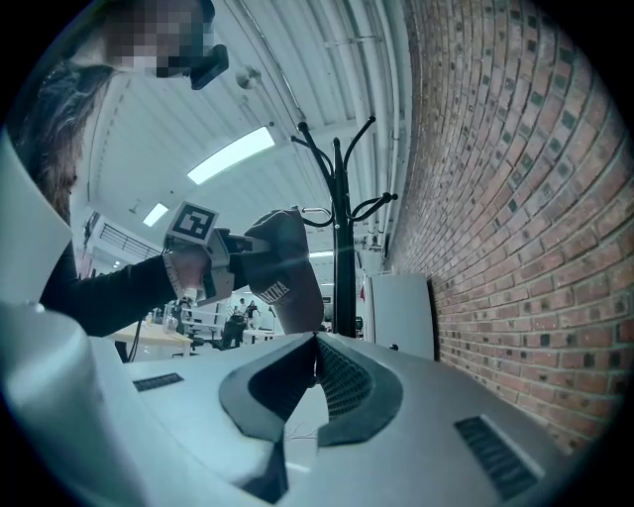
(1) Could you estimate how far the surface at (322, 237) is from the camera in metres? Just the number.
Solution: 3.21
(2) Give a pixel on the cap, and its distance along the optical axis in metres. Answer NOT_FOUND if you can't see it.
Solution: (287, 262), 0.29 m
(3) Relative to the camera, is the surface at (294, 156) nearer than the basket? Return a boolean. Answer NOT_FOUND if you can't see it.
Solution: NOT_FOUND
